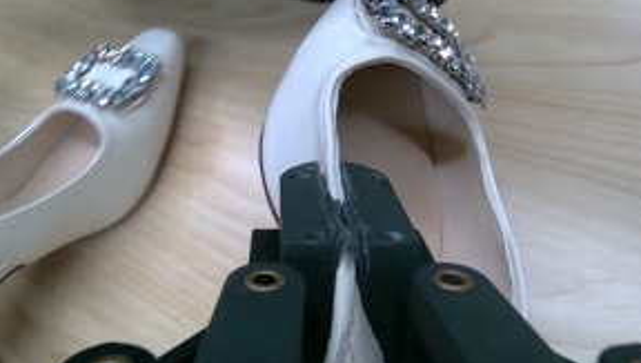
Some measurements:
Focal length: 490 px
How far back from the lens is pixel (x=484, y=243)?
roughly 165 millimetres
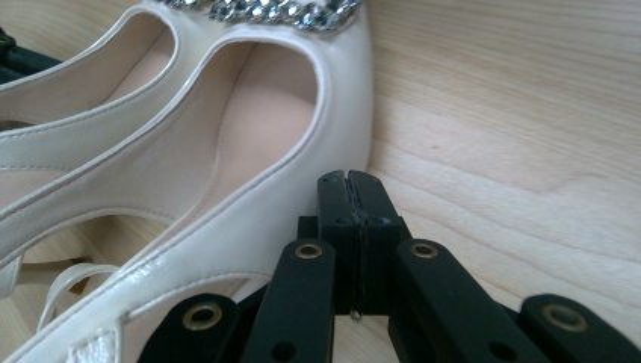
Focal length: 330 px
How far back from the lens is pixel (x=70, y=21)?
roughly 269 millimetres
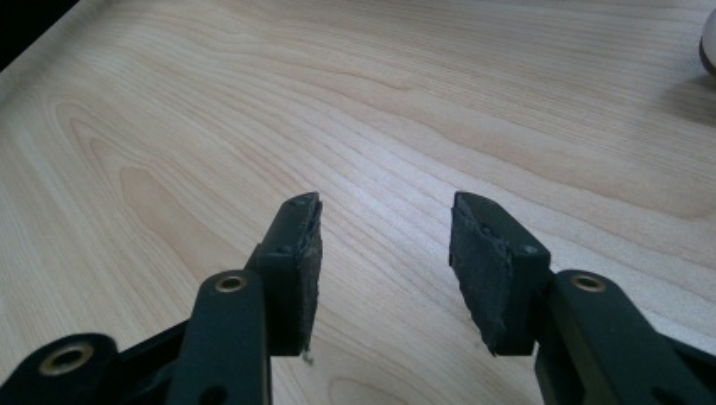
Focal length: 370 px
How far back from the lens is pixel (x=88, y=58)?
roughly 350 millimetres
